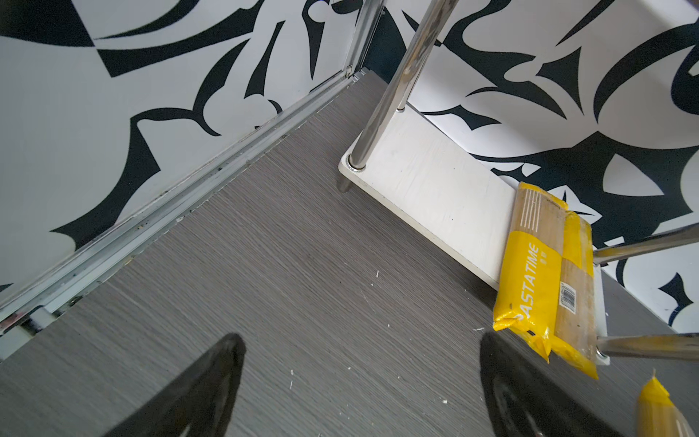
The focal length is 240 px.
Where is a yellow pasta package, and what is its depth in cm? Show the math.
Location: (530, 272)
Edge pixels: (502, 266), (560, 275)
Apparent size = √((560 - 502)² + (275 - 266)²) = 59 px
Actual size ≈ 8.6 cm
Distance from the camera = focal length × actual size / apparent size = 240 × 8.6 / 59 = 35.0 cm
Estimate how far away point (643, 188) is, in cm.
47.6
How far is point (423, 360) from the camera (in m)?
0.334
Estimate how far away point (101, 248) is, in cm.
27.9
